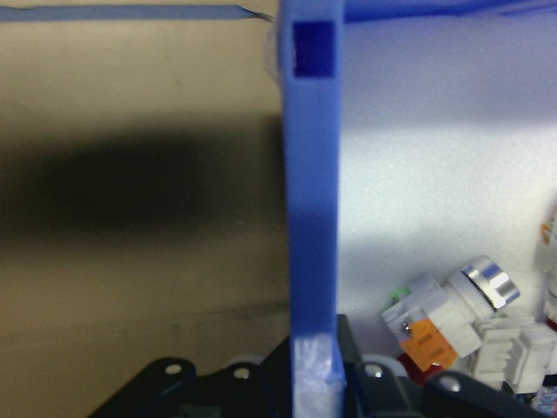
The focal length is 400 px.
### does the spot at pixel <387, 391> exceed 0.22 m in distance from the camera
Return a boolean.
false

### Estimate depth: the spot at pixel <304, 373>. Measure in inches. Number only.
4

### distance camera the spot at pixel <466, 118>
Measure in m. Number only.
0.21

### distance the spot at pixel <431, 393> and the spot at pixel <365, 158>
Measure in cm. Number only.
13

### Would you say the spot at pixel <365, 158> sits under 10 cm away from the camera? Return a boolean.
false

